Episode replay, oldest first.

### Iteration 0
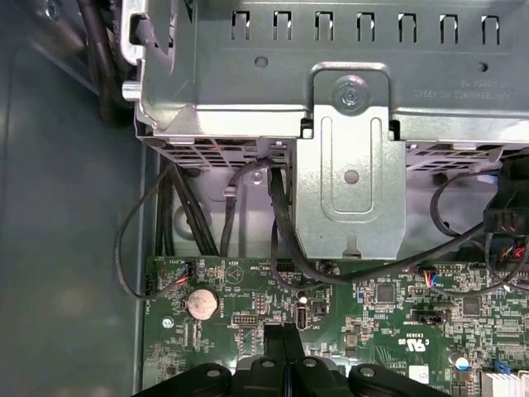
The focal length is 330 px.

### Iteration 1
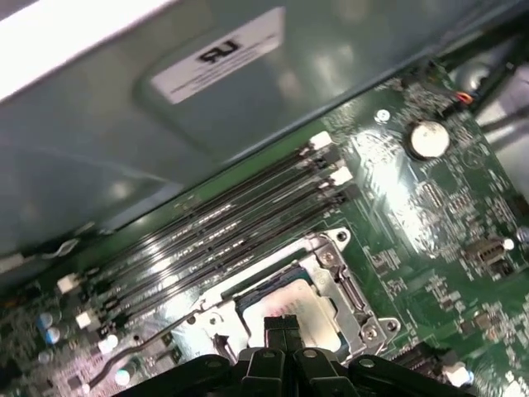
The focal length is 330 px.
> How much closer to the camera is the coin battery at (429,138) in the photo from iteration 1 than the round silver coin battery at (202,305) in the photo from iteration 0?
4.2 cm.
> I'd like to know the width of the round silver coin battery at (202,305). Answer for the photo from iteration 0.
2.0 cm.
